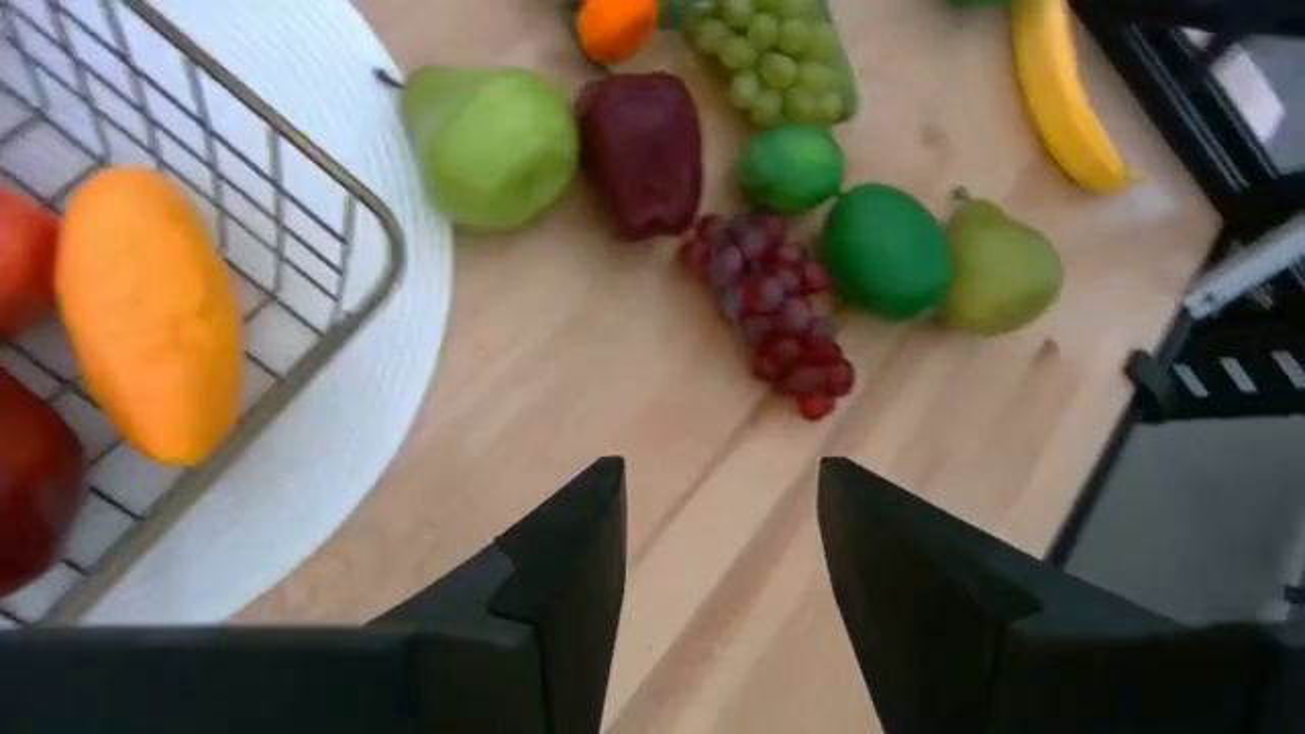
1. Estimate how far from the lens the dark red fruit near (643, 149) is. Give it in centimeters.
I'd say 31.0 cm.
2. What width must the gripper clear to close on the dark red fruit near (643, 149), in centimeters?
About 5.7 cm, judging by the image.
